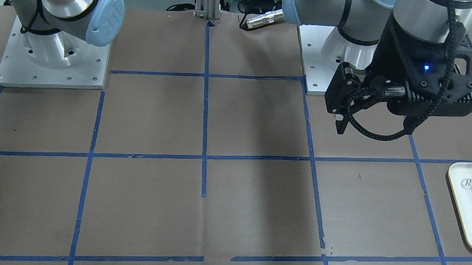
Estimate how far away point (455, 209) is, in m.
0.934
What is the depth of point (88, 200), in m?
0.905
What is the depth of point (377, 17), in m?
0.963
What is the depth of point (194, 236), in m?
0.873
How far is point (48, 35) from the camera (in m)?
0.999
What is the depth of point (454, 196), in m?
0.943
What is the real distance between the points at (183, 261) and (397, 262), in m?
0.423
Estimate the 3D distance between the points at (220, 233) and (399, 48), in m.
0.533
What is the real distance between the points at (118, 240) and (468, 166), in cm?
77.6
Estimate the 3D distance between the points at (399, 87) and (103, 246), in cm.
64.5
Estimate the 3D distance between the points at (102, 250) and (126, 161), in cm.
20.9
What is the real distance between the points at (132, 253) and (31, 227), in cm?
21.1
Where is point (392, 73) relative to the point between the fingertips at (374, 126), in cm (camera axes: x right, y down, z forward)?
-1.7, -3.8, -11.8
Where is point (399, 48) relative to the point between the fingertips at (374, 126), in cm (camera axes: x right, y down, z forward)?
-2.0, -5.5, -14.5
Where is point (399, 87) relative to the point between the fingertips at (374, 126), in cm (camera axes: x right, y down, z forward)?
-2.8, -1.1, -16.9
